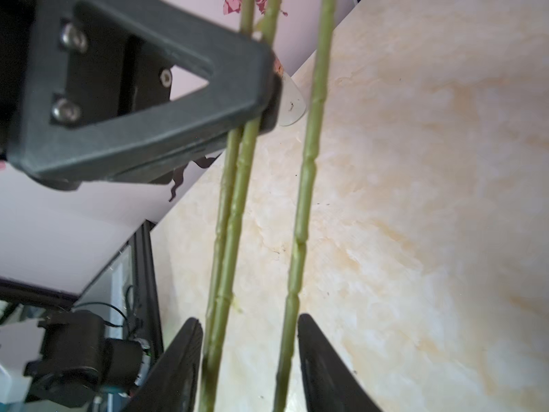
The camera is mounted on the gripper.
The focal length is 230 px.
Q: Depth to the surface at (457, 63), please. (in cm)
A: 31.6 cm.
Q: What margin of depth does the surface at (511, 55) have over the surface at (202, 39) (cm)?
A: 22.4 cm.
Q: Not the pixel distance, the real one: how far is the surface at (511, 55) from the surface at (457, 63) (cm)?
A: 4.6 cm.
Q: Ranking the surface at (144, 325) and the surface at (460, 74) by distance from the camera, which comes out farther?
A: The surface at (144, 325).
